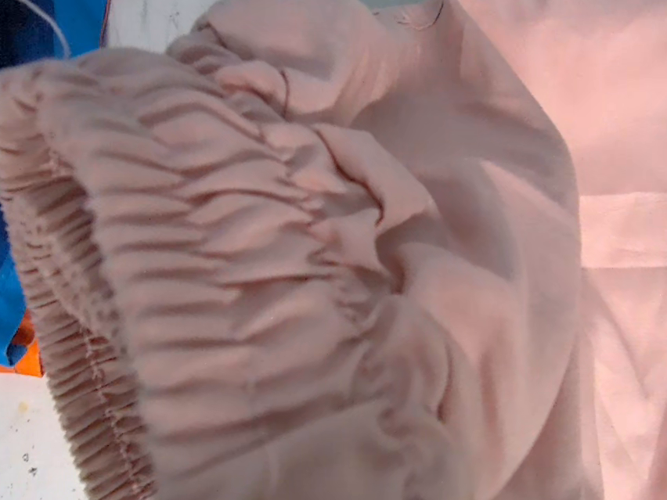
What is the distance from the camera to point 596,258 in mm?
217

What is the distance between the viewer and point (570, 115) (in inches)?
8.23

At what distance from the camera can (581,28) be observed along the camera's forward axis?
201mm

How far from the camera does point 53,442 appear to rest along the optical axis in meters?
0.244

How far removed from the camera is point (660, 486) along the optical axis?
20.5cm

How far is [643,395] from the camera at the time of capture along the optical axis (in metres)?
0.210

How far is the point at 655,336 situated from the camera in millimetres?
213

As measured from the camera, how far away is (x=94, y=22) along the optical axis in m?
0.240

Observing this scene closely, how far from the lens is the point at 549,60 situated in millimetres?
202
